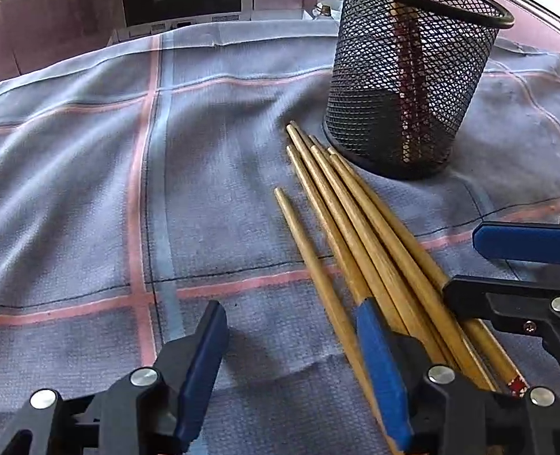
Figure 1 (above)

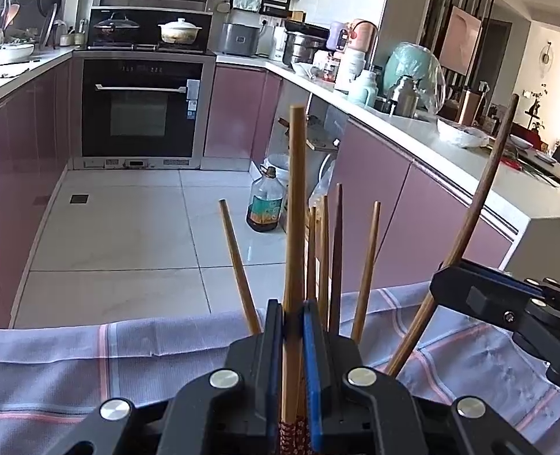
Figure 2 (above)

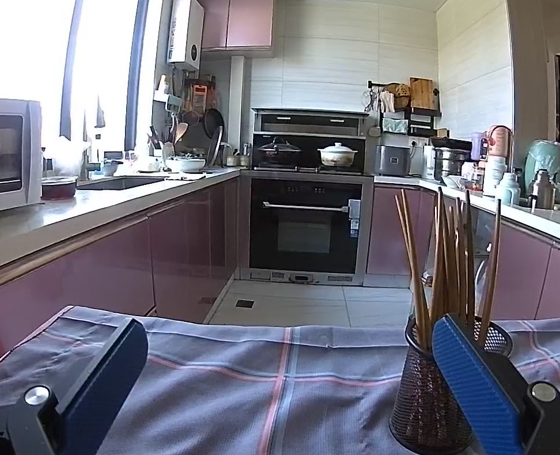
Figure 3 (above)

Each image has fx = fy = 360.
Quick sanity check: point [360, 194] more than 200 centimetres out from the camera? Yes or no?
yes
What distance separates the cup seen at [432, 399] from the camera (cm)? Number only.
22.7
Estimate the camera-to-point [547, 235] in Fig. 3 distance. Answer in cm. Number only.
88.4
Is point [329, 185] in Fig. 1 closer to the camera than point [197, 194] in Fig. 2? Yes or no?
yes
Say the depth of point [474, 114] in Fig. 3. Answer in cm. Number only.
201.6
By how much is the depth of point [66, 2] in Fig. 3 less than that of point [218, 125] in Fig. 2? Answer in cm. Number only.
102.4
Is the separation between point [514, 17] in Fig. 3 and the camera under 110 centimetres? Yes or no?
no
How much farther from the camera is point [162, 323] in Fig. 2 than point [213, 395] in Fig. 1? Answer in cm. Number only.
22.9
